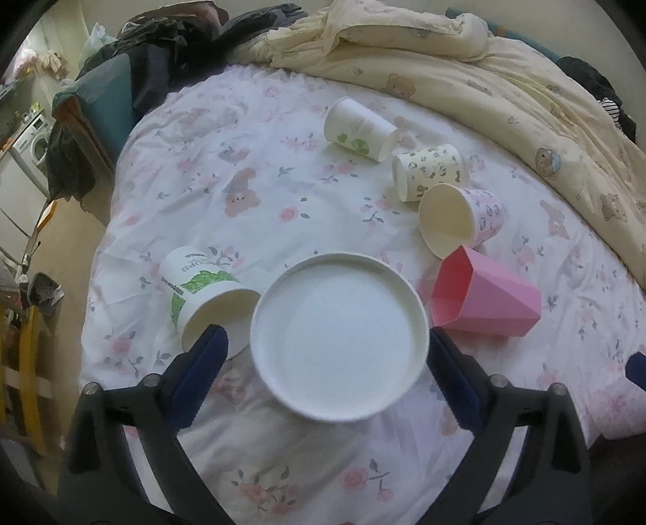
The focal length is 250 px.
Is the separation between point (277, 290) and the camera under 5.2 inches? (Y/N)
Y

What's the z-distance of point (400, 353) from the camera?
3.0 inches

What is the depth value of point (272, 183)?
11.0 inches

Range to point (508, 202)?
9.8 inches

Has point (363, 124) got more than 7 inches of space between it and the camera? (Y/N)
Y

